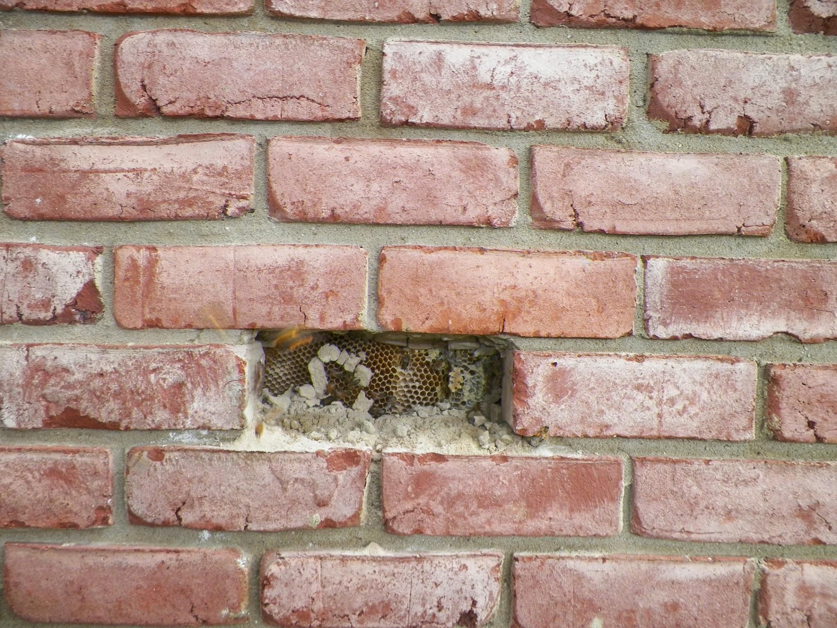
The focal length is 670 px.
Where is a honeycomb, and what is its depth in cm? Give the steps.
Position in the image: (388, 373)
Edges: (265, 363), (499, 380)
Apparent span = sqrt((499 - 265)**2 + (380 - 363)**2) = 235 px
Real span ~ 20.0 cm
Distance = focal length * real span / apparent span = 670 * 20.0 / 235 = 57.0 cm
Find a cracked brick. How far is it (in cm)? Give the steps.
Position in the image: (239, 287)
Edges: (116, 287), (365, 285)
Apparent span = sqrt((365 - 116)**2 + (287 - 285)**2) = 249 px
Real span ~ 19.1 cm
Distance = focal length * real span / apparent span = 670 * 19.1 / 249 = 51.4 cm
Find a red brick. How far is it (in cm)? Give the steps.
Position in the image: (506, 291)
Edges: (378, 286), (634, 297)
Apparent span = sqrt((634 - 378)**2 + (297 - 286)**2) = 256 px
Real span ~ 19.9 cm
Distance = focal length * real span / apparent span = 670 * 19.9 / 256 = 52.1 cm
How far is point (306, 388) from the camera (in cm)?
56.4
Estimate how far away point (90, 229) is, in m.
0.518
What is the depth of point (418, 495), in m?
0.519
